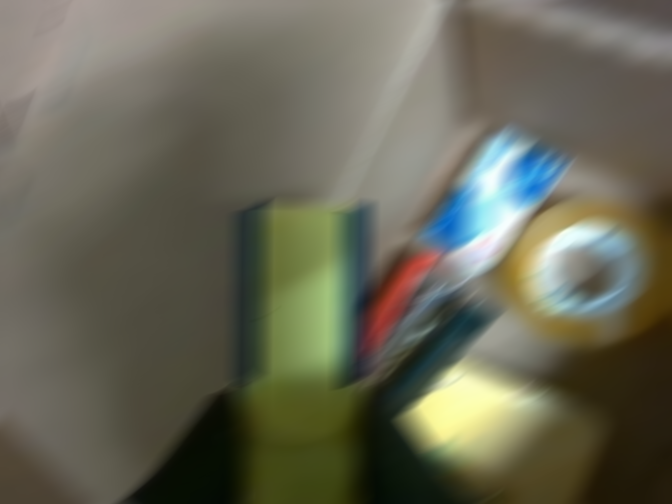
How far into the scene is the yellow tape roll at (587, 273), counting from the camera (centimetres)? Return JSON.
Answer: {"value_cm": 18.9}
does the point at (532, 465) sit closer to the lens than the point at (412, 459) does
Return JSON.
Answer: {"value": false}
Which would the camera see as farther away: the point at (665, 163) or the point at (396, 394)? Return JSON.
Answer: {"value": "point at (396, 394)"}
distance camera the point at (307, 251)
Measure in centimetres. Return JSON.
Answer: {"value_cm": 8.0}
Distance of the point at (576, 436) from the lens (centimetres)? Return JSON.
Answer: {"value_cm": 18.7}
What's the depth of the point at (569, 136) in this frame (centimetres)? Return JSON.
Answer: {"value_cm": 17.2}
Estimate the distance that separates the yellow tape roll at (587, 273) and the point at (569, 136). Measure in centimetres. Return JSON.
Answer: {"value_cm": 5.5}
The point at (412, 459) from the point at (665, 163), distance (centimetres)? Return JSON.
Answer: {"value_cm": 14.7}
